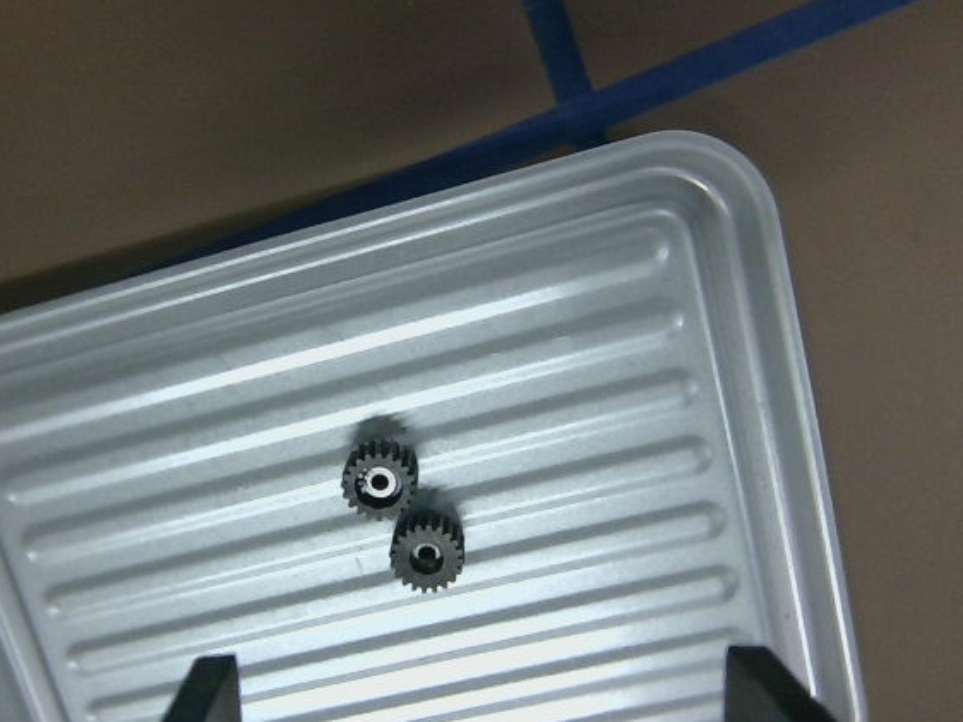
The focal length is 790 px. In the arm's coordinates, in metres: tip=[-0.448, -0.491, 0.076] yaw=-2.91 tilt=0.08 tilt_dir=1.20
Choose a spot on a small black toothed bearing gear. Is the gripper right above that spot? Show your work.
Small black toothed bearing gear: at (382, 467)
Spot straight below the gripper: (471, 548)
Gap right in the picture ≈ -0.024 m
Gap up in the picture ≈ 0.026 m
Picture right, in the arm's axes = (cos(yaw), sin(yaw)) = (cos(-2.91), sin(-2.91)) = (-0.973, -0.230)
Picture up, in the arm's axes = (-sin(yaw), cos(yaw)) = (0.230, -0.973)
Move = gap right · picture right + gap up · picture up = -0.024 · (-0.973, -0.230) + 0.026 · (0.230, -0.973) = (0.029, -0.020) m
New position = tip + move = (-0.448, -0.491) + (0.029, -0.020) = (-0.419, -0.511) m
Distance to move = √(0.029² + (-0.020)²) = 0.035 m
Lined up (within 0.02 m)? 0.035 ≥ 0.02, so no
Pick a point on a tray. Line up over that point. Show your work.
Tray: at (112, 460)
Spot straight below the gripper: (471, 548)
Gap right in the picture ≈ -0.106 m
Gap up in the picture ≈ 0.026 m
Picture right, in the arm's axes = (cos(yaw), sin(yaw)) = (cos(-2.91), sin(-2.91)) = (-0.973, -0.230)
Picture up, in the arm's axes = (-sin(yaw), cos(yaw)) = (0.230, -0.973)
Move = gap right · picture right + gap up · picture up = -0.106 · (-0.973, -0.230) + 0.026 · (0.230, -0.973) = (0.109, -0.001) m
New position = tip + move = (-0.448, -0.491) + (0.109, -0.001) = (-0.339, -0.492) m
Distance to move = √(0.109² + (-0.001)²) = 0.109 m
Lined up already (within 0.02 m)? 0.109 ≥ 0.02, so no
